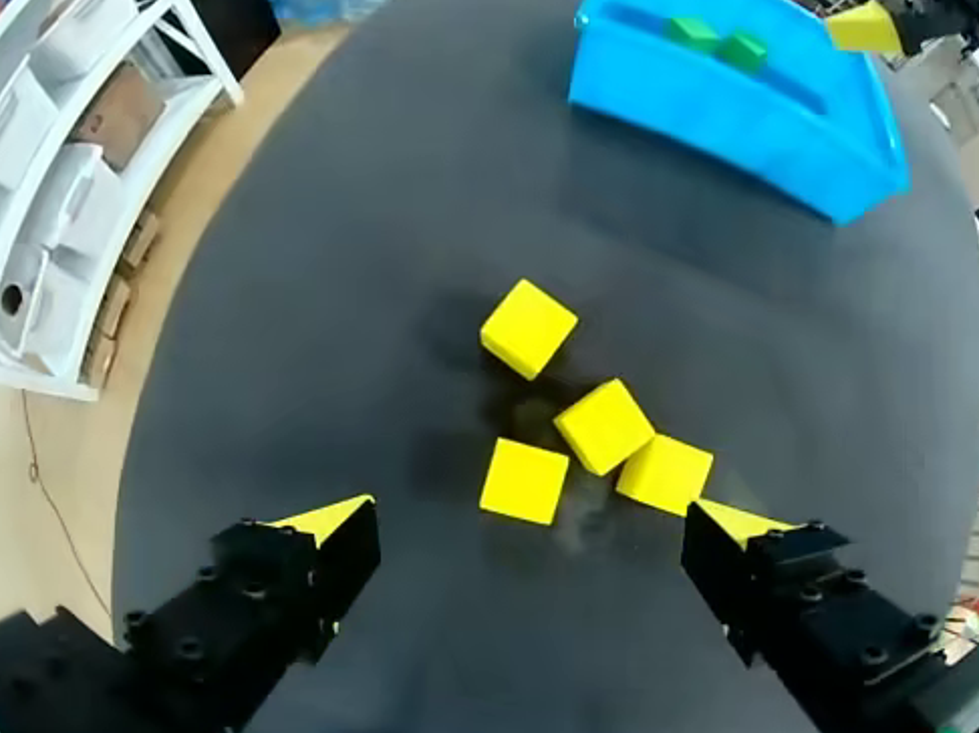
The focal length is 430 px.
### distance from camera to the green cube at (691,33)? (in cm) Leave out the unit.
22.5

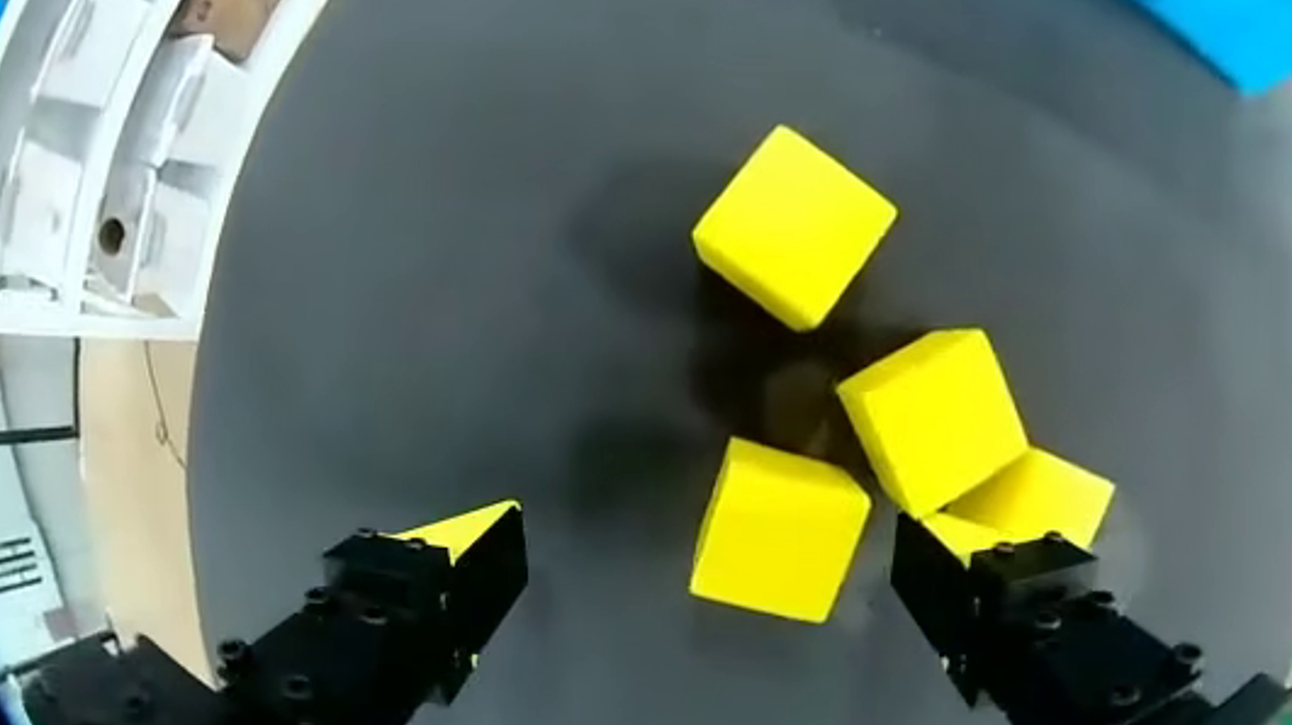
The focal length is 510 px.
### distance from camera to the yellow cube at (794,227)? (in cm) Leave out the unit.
9.8

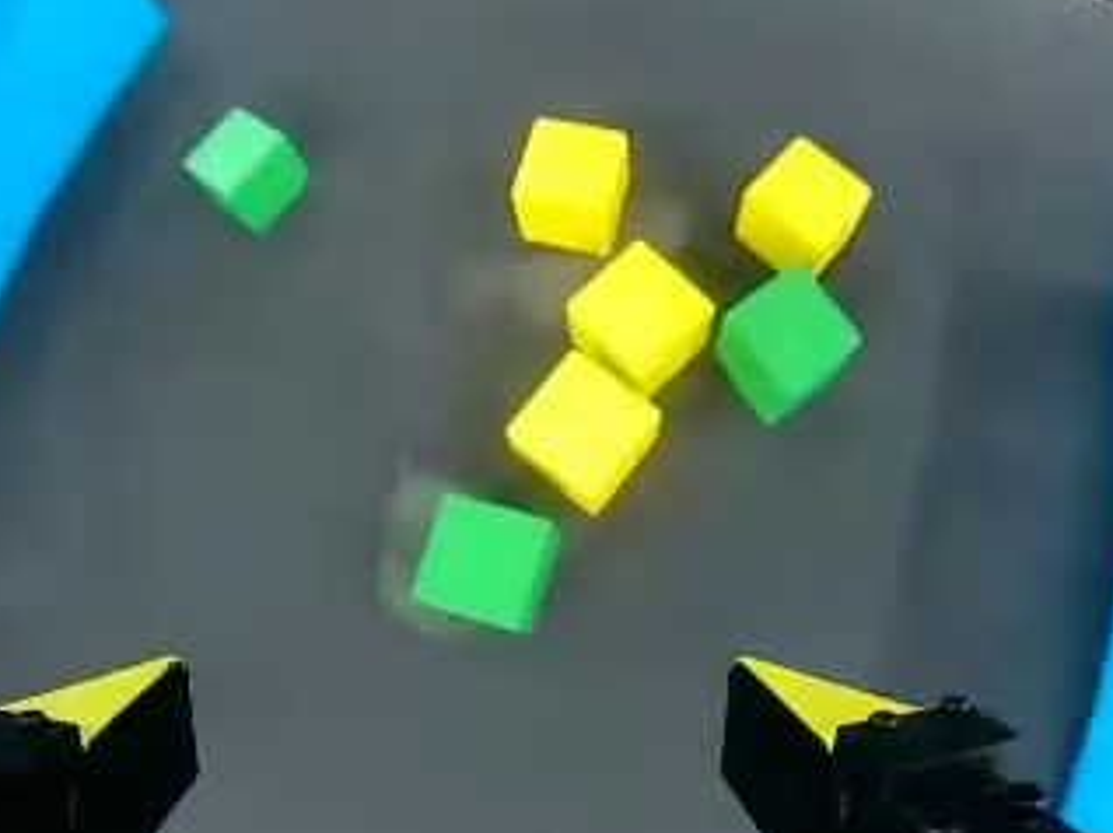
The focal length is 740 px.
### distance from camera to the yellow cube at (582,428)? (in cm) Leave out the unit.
19.1

